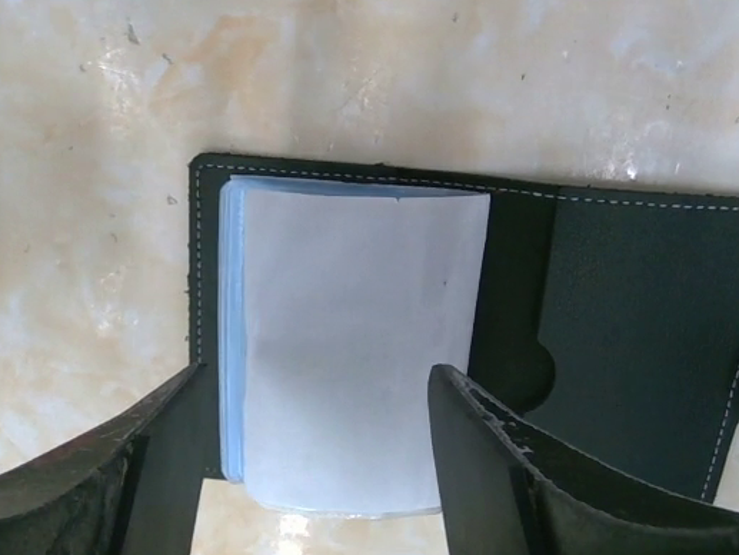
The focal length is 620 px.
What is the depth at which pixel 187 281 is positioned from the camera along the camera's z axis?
0.610 ft

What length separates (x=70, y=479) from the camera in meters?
0.08

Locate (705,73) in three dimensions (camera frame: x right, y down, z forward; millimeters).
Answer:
(82, -50, 156)

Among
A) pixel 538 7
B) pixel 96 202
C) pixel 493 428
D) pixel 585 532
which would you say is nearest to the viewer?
pixel 585 532

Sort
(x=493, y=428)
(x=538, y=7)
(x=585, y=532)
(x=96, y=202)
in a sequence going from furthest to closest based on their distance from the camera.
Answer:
(x=96, y=202)
(x=538, y=7)
(x=493, y=428)
(x=585, y=532)

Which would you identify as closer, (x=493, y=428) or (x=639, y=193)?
(x=493, y=428)

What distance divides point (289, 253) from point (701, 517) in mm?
119

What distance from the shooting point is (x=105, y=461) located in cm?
8.4

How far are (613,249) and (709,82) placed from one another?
1.82 inches

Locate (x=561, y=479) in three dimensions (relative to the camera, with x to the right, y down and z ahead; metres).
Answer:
(0.025, 0.026, 0.081)

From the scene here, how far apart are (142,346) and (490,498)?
137mm

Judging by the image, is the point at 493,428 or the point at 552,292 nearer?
the point at 493,428

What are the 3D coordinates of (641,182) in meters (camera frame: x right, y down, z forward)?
(0.071, -0.025, 0.165)

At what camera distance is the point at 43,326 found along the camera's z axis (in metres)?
0.20

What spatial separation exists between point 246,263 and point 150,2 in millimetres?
75

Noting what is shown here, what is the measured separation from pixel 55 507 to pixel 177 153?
12.7 cm

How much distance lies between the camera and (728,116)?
0.521ft

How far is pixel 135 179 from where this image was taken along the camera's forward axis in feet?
0.59

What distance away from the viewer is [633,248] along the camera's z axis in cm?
16.5

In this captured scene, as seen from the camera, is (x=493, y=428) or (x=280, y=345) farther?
(x=280, y=345)

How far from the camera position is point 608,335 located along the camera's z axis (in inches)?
6.78

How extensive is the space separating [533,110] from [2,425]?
0.20 meters

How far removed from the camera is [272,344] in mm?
174
